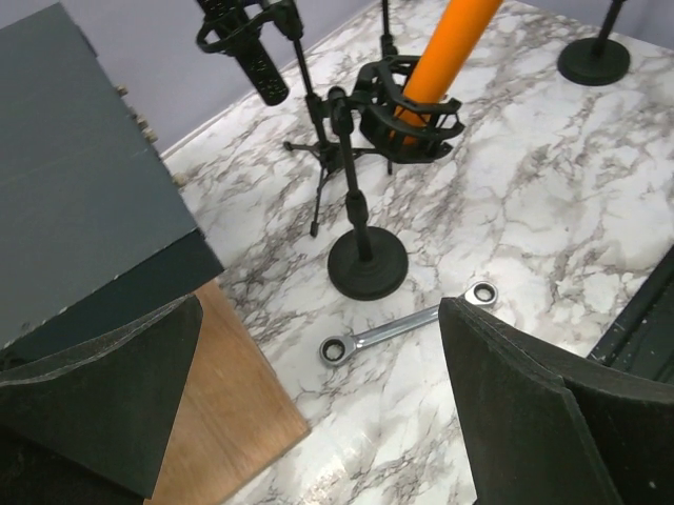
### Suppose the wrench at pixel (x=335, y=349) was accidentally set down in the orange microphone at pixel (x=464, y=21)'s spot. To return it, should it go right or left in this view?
Left

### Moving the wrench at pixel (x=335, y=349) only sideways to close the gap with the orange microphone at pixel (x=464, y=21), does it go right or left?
Right

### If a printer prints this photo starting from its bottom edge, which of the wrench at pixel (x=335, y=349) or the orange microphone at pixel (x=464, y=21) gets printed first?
The wrench

